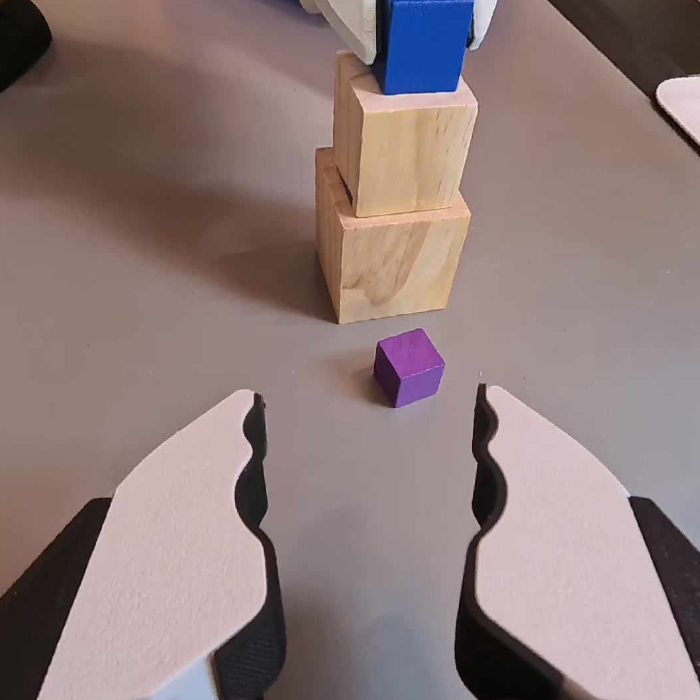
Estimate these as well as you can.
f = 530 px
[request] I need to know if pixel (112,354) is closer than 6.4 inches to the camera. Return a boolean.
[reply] False
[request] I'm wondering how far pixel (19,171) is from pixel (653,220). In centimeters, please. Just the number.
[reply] 33.4
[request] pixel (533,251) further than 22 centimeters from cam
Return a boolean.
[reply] True
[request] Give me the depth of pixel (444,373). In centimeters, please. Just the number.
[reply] 22.6
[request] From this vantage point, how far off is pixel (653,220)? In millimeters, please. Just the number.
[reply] 300
